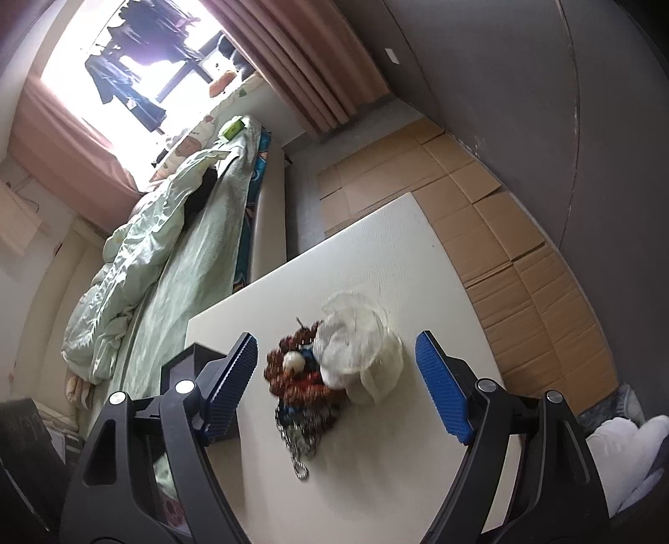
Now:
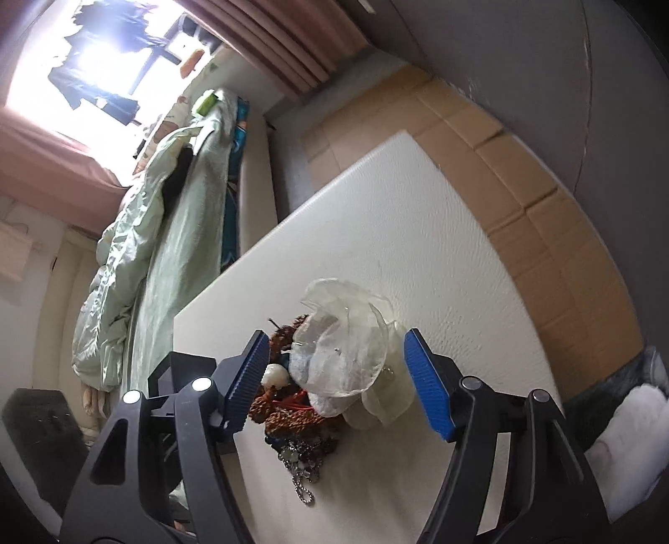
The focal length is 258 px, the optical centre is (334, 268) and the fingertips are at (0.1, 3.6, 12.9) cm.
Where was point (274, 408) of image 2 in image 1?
[291, 385]
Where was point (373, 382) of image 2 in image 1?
[370, 365]
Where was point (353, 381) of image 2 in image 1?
[357, 362]
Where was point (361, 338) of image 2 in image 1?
[364, 334]
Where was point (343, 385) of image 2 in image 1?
[349, 365]
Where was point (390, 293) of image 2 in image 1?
[386, 309]
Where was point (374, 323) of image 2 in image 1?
[374, 324]
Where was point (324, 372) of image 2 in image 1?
[335, 358]
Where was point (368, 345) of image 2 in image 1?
[369, 338]
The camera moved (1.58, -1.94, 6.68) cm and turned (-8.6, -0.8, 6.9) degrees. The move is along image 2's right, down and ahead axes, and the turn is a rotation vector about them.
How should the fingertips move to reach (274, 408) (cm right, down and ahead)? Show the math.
In image 1: (291, 385)
Lens distortion: too large to triangulate
Depth by eye ≈ 14.8 cm
Right of the camera ≈ -4.0 cm
Down from the camera ≈ 9.2 cm
Offset = (right, down, depth) - fingertips = (-4.0, 9.2, 14.8) - (0.1, 3.6, 12.9) = (-4.1, 5.6, 1.9) cm
If I closed now, would that point be between the fingertips? no
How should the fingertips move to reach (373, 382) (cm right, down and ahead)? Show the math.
In image 1: (370, 365)
Lens distortion: small
Without the rotation = (370, 365) rotated by (8.6, 0.8, -6.9) degrees = (381, 318)
Shift in y = 318 - 382 = -64 px
Pixels from centre = 318 - 268 = 50 px
Depth = (focal length × move down - pixels from centre × move ahead) / shift = (258 × (-1.94) - 50 × 6.68) / (-64) = (-500.52 - 334) / (-64) = -834.52 / (-64) = 13.0 cm
Right of the camera ≈ 2.1 cm
Down from the camera ≈ 6.2 cm
Offset = (right, down, depth) - fingertips = (2.1, 6.2, 13.0) - (0.1, 3.6, 12.9) = (2.0, 2.6, 0.1) cm
If I closed now, would that point be between the fingertips? no
